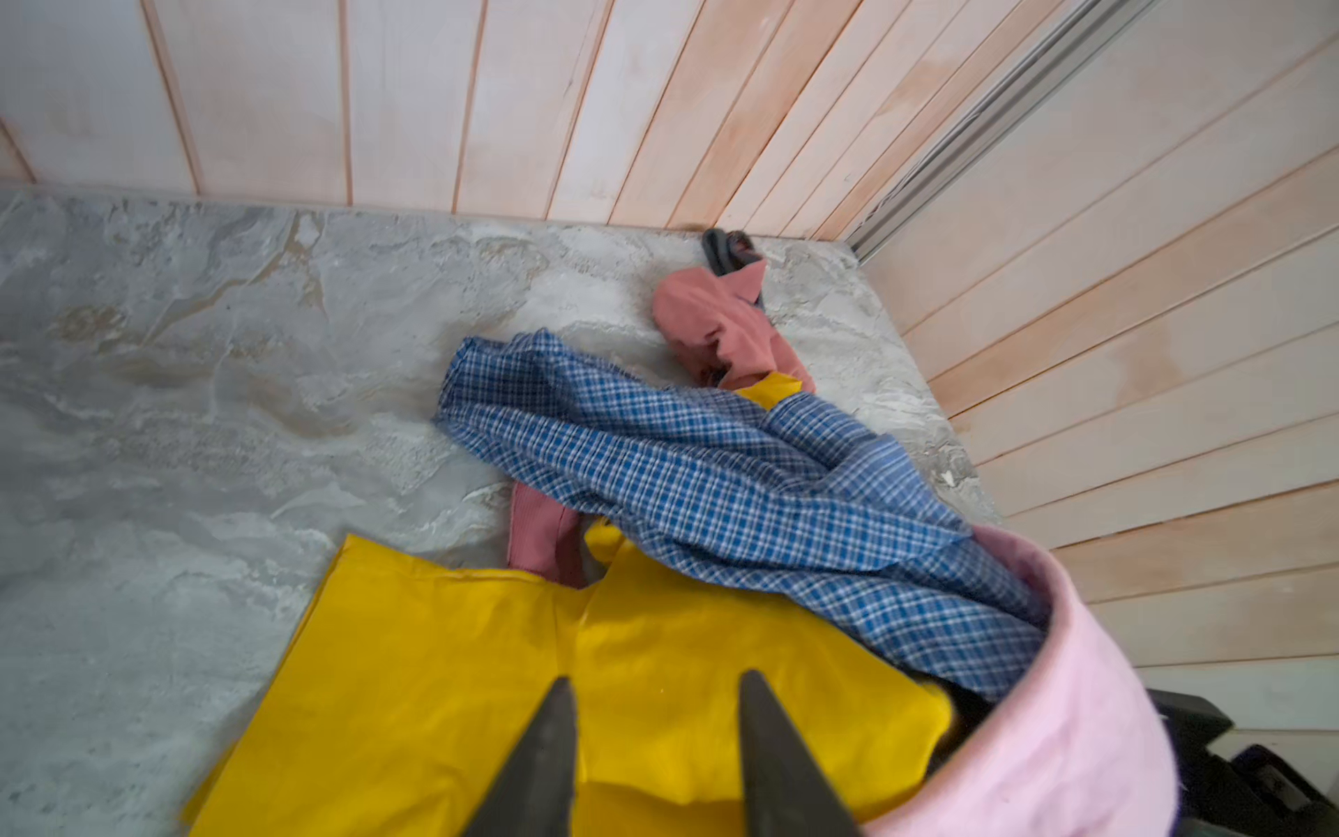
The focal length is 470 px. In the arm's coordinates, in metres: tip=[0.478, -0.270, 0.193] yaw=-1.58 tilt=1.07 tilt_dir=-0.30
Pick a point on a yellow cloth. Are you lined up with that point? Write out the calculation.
Yellow cloth: pixel (434, 688)
Spot straight below the gripper: (497, 717)
Offset right in the image ≈ -0.027 m
Offset up in the image ≈ 0.011 m
Image right, in the arm's axes = (cos(yaw), sin(yaw)) = (cos(-1.58), sin(-1.58)) = (-0.009, -1.000)
Image up, in the arm's axes = (-sin(yaw), cos(yaw)) = (1.000, -0.009)
Move = offset right * image right + offset up * image up = -0.027 * (-0.009, -1.000) + 0.011 * (1.000, -0.009) = (0.011, 0.027) m
Target = tip + move = (0.478, -0.270) + (0.011, 0.027) = (0.489, -0.243) m
Length of the move = sqrt(0.011^2 + 0.027^2) = 0.029 m
Lined up (within 0.02 m)? 0.029 >= 0.02, so no
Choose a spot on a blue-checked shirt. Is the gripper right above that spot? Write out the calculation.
Blue-checked shirt: pixel (723, 472)
Spot straight below the gripper: (497, 717)
Offset right in the image ≈ 0.068 m
Offset up in the image ≈ 0.089 m
Image right, in the arm's axes = (cos(yaw), sin(yaw)) = (cos(-1.58), sin(-1.58)) = (-0.009, -1.000)
Image up, in the arm's axes = (-sin(yaw), cos(yaw)) = (1.000, -0.009)
Move = offset right * image right + offset up * image up = 0.068 * (-0.009, -1.000) + 0.089 * (1.000, -0.009) = (0.088, -0.069) m
Target = tip + move = (0.478, -0.270) + (0.088, -0.069) = (0.566, -0.339) m
Length of the move = sqrt(0.088^2 + (-0.069)^2) = 0.112 m
Lined up (within 0.02 m)? 0.112 >= 0.02, so no
